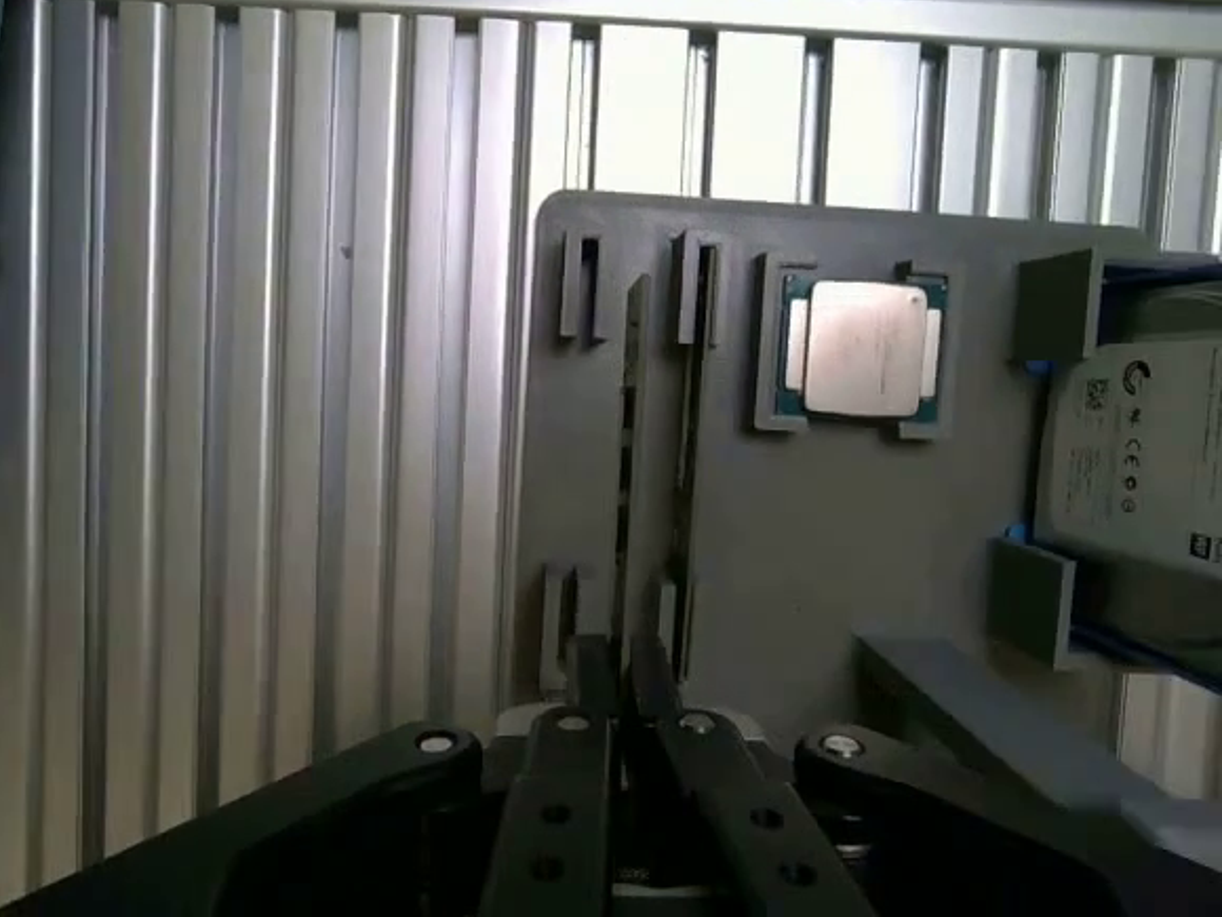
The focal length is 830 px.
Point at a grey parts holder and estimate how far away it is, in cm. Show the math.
Location: (755, 542)
Edges: (526, 454), (1026, 487)
Size in the image = sqrt((1026 - 526)**2 + (487 - 454)**2) = 501 px
True size ~ 16.9 cm
Depth = focal length * true size / size in the image = 830 * 16.9 / 501 = 28.0 cm
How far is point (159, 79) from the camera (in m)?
0.279
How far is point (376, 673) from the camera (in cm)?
28.7
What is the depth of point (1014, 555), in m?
0.267
